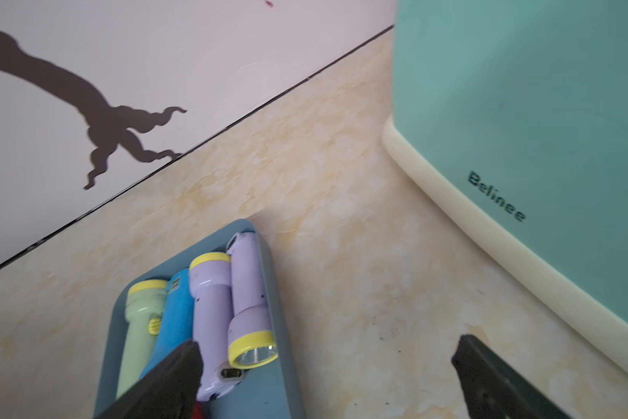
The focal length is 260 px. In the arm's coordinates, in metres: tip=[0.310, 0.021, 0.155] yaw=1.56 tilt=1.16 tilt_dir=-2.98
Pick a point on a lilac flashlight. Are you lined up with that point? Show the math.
Lilac flashlight: pixel (211, 265)
Spot straight below the gripper: (401, 394)
Gap right in the picture ≈ -0.170 m
Gap up in the picture ≈ 0.105 m
Picture right, in the arm's axes = (cos(yaw), sin(yaw)) = (cos(1.56), sin(1.56)) = (0.011, 1.000)
Picture up, in the arm's axes = (-sin(yaw), cos(yaw)) = (-1.000, 0.011)
Move = gap right × picture right + gap up × picture up = -0.170 × (0.011, 1.000) + 0.105 × (-1.000, 0.011) = (-0.107, -0.169) m
Goal = tip + move = (0.310, 0.021) + (-0.107, -0.169) = (0.203, -0.148) m
Length of the move = √((-0.107)² + (-0.169)²) = 0.200 m
Lined up (within 0.02 m)? 0.200 ≥ 0.02, so no
